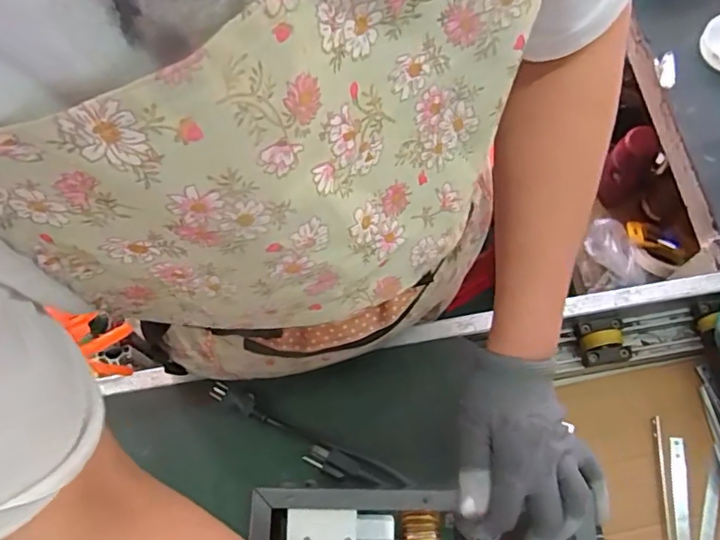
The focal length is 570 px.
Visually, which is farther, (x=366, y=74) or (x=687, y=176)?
(x=687, y=176)

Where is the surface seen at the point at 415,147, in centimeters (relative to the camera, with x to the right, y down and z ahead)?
(2.6, -5.5, 27.3)

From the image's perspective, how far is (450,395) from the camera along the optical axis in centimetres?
58.2

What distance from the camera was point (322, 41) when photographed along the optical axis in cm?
20.9

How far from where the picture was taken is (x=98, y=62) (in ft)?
0.595

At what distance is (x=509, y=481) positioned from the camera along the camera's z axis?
1.236 ft

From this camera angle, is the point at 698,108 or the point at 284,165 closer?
the point at 284,165

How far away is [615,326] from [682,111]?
0.295 metres

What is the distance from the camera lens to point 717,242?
0.656 m

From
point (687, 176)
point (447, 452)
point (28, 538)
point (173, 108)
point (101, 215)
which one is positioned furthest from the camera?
point (687, 176)

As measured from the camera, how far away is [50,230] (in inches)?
8.69

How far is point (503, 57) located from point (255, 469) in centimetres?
45.0

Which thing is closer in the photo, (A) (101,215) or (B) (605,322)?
(A) (101,215)

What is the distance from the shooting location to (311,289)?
285 mm

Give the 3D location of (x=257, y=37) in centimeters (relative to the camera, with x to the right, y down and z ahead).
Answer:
(-3.1, -7.0, 18.6)

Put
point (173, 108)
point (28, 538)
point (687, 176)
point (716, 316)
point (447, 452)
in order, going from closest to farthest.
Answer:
point (173, 108) < point (28, 538) < point (447, 452) < point (716, 316) < point (687, 176)

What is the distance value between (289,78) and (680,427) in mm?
641

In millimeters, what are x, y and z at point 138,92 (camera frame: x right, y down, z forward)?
(-64, -50, 176)

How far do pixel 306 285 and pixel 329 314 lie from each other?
0.042 metres

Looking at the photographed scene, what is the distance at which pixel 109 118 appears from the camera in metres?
0.179

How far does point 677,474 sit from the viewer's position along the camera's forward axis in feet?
2.047

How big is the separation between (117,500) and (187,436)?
306 millimetres

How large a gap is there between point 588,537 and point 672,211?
0.837m
